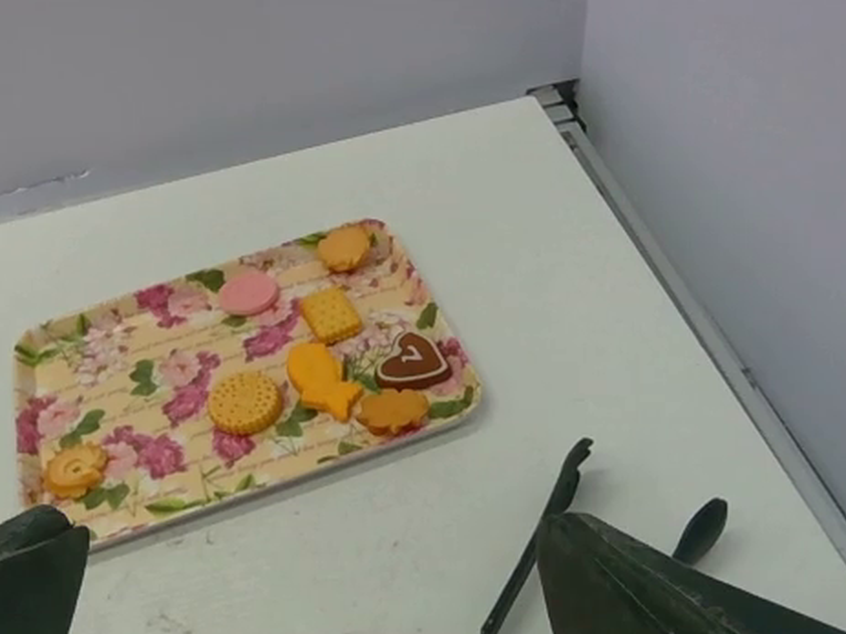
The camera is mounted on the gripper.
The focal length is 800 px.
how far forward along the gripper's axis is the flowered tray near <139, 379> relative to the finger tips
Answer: 30.4 cm
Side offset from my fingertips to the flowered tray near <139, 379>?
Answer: left 12.7 cm
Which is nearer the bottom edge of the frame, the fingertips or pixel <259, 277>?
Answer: the fingertips
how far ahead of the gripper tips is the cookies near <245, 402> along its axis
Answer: 26.0 cm
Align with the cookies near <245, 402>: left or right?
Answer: left
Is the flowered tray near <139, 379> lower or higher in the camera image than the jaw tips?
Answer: higher
